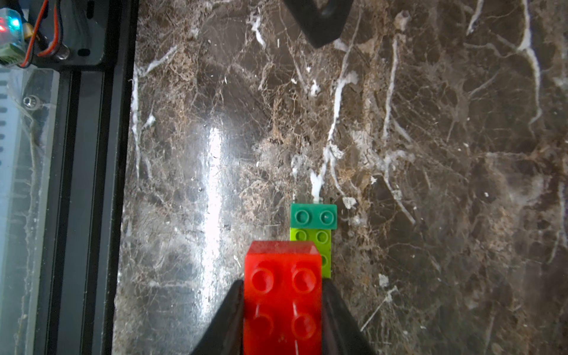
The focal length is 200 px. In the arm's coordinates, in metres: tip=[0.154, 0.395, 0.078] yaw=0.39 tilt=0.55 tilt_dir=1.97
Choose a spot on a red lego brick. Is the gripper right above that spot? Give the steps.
Red lego brick: at (282, 265)
Going straight down, the gripper lands at: (284, 290)
Gap right in the image ≈ 0.000 m
Gap up in the image ≈ 0.015 m
Image right, in the arm's axes = (cos(yaw), sin(yaw)) = (cos(0.39), sin(0.39)) = (0.925, 0.380)
Image up, in the arm's axes = (-sin(yaw), cos(yaw)) = (-0.380, 0.925)
Move = gap right * image right + gap up * image up = 0.000 * (0.925, 0.380) + 0.015 * (-0.380, 0.925) = (-0.006, 0.014) m
Target = tip + move = (0.154, 0.395) + (-0.006, 0.014) = (0.148, 0.409) m
Distance to move = sqrt((-0.006)^2 + 0.014^2) = 0.015 m
Lined up (within 0.02 m)? 0.015 < 0.02, so yes
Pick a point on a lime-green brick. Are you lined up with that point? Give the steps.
Lime-green brick: at (320, 235)
Going straight down, the gripper lands at: (284, 290)
Gap right in the image ≈ 0.025 m
Gap up in the image ≈ 0.016 m
Image right, in the arm's axes = (cos(yaw), sin(yaw)) = (cos(0.39), sin(0.39)) = (0.925, 0.380)
Image up, in the arm's axes = (-sin(yaw), cos(yaw)) = (-0.380, 0.925)
Move = gap right * image right + gap up * image up = 0.025 * (0.925, 0.380) + 0.016 * (-0.380, 0.925) = (0.017, 0.024) m
Target = tip + move = (0.154, 0.395) + (0.017, 0.024) = (0.171, 0.419) m
Distance to move = sqrt(0.017^2 + 0.024^2) = 0.029 m
Lined up (within 0.02 m)? 0.029 >= 0.02, so no
